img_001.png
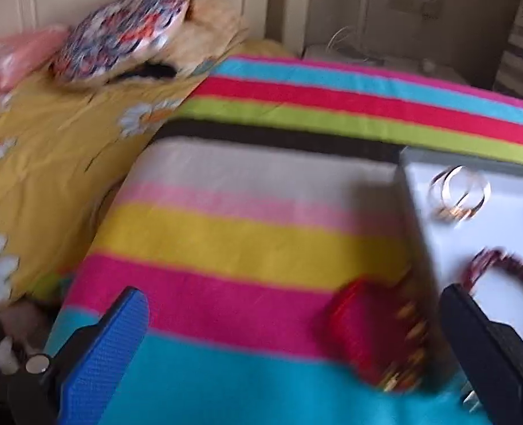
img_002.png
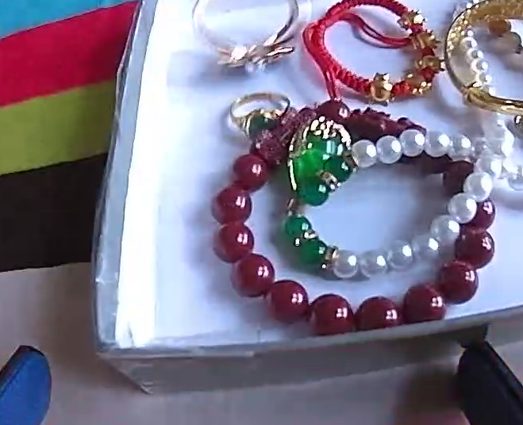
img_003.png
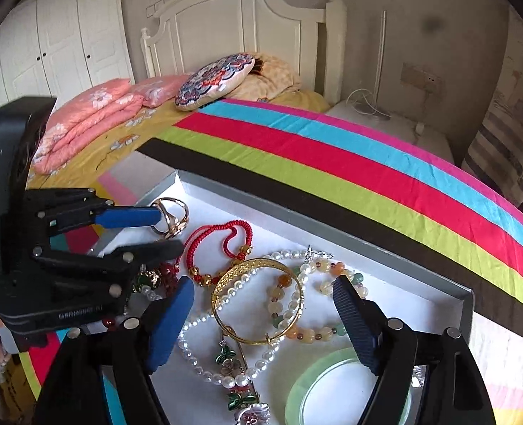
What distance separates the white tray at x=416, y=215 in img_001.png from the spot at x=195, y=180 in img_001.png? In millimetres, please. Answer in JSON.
{"estimate_mm": 157}

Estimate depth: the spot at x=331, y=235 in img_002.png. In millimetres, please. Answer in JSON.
{"estimate_mm": 138}

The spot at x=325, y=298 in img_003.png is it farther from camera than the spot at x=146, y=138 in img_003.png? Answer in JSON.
{"estimate": false}

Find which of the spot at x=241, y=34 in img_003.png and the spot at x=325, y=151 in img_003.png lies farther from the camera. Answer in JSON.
{"estimate": "spot at x=241, y=34 in img_003.png"}

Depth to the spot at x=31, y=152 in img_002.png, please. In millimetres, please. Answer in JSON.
{"estimate_mm": 181}

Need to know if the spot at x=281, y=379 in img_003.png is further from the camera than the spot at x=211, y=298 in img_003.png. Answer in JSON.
{"estimate": false}

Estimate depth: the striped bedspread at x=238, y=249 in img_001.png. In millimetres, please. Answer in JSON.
{"estimate_mm": 212}

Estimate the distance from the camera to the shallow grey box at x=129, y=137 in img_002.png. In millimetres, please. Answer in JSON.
{"estimate_mm": 141}

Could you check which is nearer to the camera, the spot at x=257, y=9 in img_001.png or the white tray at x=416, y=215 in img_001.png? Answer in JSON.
{"estimate": "white tray at x=416, y=215 in img_001.png"}

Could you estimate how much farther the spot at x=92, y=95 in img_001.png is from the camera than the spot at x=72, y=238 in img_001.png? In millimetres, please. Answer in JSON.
{"estimate_mm": 356}

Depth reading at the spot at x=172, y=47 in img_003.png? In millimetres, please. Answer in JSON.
{"estimate_mm": 1135}

